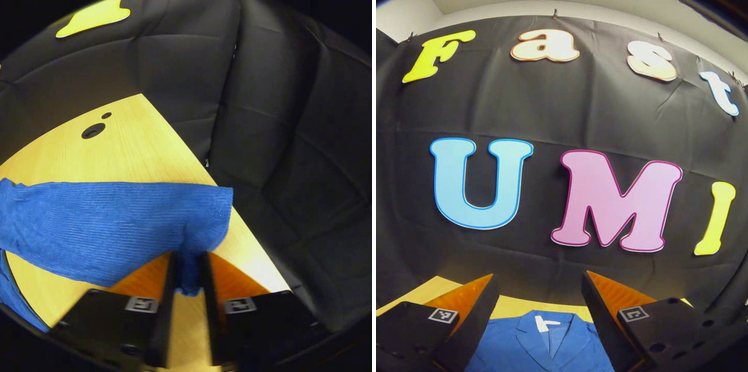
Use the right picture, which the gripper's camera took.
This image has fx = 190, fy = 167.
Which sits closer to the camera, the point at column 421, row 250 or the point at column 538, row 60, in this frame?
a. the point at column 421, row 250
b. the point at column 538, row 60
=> b
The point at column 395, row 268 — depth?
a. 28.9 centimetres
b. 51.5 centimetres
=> b
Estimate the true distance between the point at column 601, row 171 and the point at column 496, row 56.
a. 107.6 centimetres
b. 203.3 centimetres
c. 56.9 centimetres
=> c
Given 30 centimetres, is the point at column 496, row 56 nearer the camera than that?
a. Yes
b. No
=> b
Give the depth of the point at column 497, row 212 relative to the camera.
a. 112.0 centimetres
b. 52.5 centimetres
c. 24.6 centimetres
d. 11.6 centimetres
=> b
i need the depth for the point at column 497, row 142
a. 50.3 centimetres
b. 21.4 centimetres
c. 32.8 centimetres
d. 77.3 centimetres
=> a
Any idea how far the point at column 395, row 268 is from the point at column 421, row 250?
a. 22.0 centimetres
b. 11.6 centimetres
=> a
